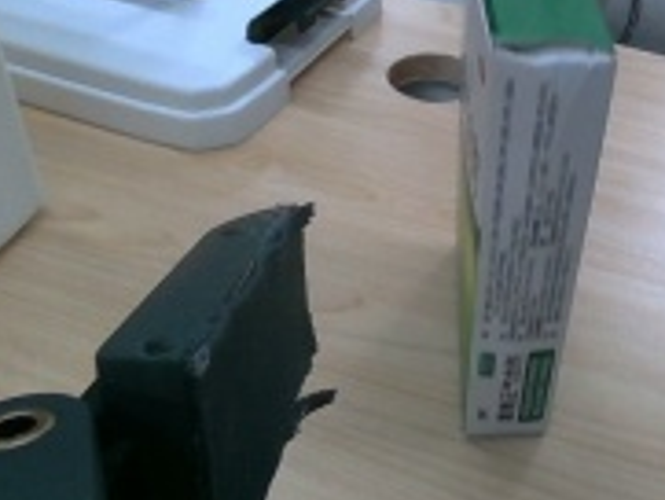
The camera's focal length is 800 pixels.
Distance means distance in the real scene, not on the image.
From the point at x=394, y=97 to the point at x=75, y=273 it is seventeen centimetres.
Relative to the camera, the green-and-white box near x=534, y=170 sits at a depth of eighteen centimetres.
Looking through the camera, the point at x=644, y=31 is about one hundred seventy-three centimetres away.
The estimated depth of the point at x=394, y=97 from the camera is forty-one centimetres.
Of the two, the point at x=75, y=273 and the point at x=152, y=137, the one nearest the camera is the point at x=75, y=273.
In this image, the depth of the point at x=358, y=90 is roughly forty-one centimetres.
